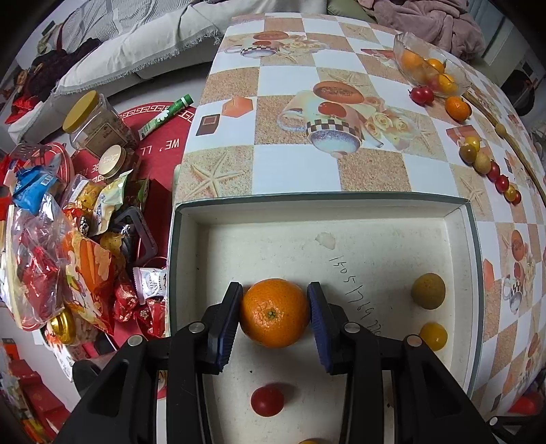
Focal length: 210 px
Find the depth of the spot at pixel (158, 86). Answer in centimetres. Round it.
95
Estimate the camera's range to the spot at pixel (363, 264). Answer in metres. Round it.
0.13
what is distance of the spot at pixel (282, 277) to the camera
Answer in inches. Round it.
5
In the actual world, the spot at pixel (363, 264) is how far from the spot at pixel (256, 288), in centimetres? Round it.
7
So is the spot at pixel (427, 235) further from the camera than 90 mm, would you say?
Yep.
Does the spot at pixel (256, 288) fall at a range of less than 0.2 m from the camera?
Yep.
